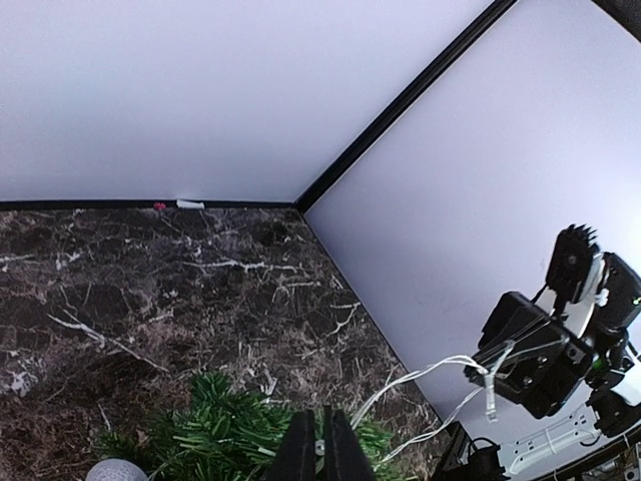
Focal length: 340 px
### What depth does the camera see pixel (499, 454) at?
~480 mm

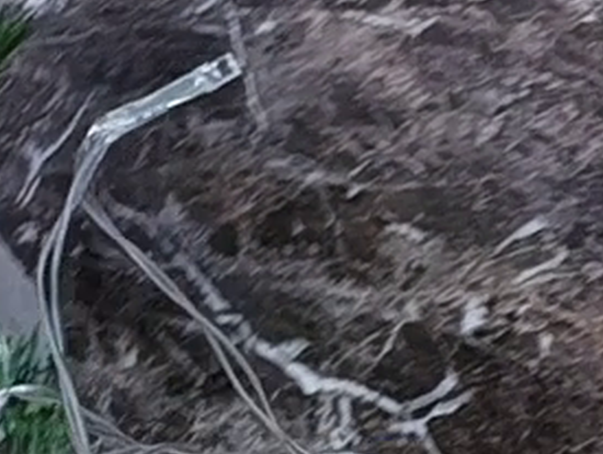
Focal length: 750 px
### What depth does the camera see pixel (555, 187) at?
~304 mm

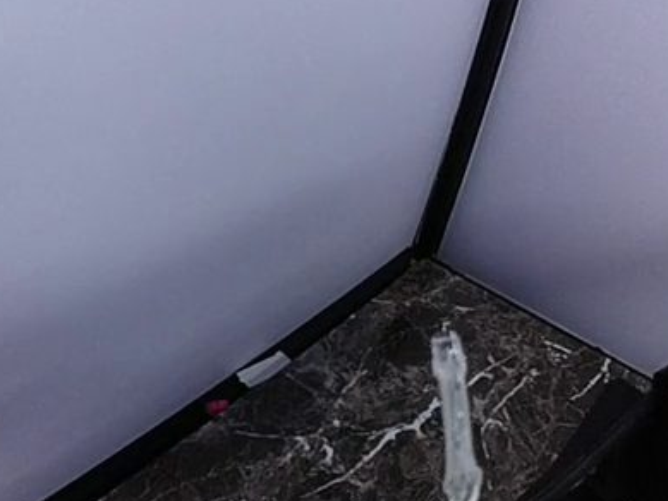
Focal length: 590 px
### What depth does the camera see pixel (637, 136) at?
~666 mm

